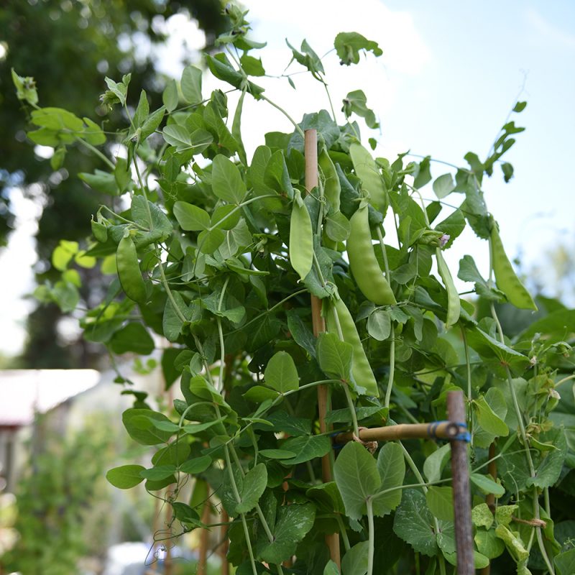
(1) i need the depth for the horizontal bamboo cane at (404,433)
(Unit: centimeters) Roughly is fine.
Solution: 82 centimeters
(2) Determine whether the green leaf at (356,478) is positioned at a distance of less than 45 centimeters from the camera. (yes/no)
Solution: No
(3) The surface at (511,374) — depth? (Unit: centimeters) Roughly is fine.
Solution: 101 centimeters
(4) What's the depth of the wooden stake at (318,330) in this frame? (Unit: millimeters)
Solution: 919 millimeters
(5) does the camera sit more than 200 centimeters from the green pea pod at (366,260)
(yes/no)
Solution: No
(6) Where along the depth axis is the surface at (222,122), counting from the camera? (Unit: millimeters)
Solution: 995 millimeters
